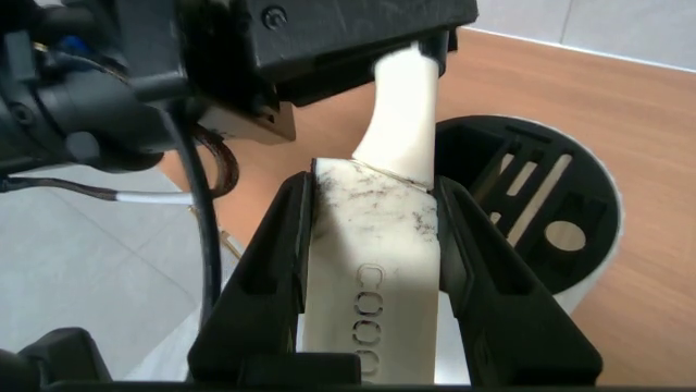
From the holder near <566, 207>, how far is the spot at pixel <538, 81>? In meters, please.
0.472
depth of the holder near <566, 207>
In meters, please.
0.212
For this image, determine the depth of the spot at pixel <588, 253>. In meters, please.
0.193
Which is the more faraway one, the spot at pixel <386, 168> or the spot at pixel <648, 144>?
spot at pixel <648, 144>
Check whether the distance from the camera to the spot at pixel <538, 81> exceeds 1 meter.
No
